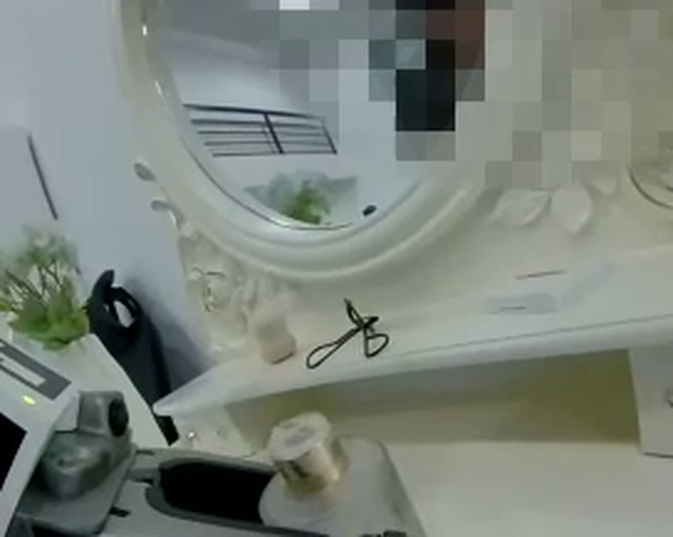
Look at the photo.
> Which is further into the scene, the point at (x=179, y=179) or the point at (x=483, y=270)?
the point at (x=179, y=179)
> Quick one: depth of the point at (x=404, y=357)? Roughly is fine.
approximately 22 centimeters
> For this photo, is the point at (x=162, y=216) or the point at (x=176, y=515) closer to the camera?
the point at (x=176, y=515)
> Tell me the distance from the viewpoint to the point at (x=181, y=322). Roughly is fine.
approximately 81 centimeters
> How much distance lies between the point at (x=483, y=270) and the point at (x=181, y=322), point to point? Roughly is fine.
approximately 70 centimeters
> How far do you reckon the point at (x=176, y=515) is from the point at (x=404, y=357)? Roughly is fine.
approximately 15 centimeters
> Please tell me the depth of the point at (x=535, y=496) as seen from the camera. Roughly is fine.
approximately 16 centimeters
